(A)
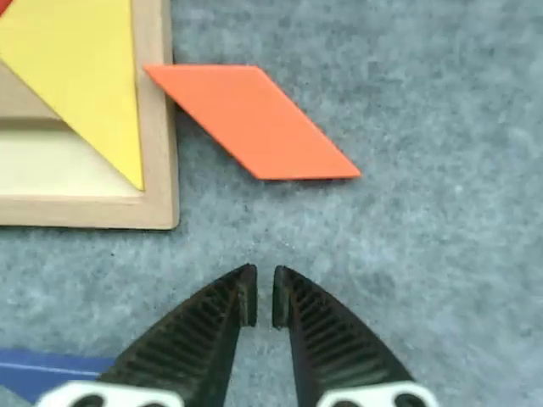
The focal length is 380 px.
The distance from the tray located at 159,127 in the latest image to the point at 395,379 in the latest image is 0.100 meters.
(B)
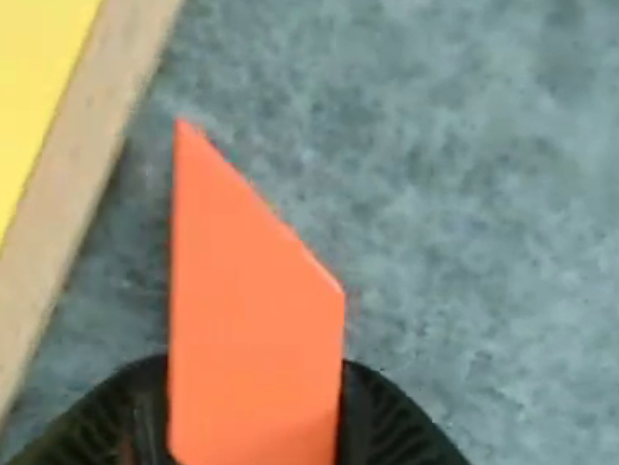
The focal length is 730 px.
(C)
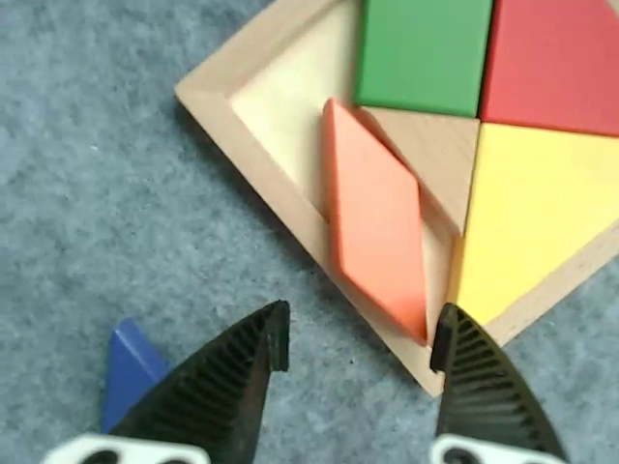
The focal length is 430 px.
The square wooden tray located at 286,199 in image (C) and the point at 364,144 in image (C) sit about 0.027 meters from each other.
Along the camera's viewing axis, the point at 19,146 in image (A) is 0.136 meters out.
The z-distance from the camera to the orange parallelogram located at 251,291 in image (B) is 0.106 meters.
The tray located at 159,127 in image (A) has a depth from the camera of 0.126 meters.
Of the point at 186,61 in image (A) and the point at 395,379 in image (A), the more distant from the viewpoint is the point at 186,61 in image (A).
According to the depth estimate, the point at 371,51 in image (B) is 0.115 meters from the camera.
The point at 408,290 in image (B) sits 0.121 meters from the camera.
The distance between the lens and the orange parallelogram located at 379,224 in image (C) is 0.124 meters.
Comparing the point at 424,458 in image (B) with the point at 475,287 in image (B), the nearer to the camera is the point at 424,458 in image (B).
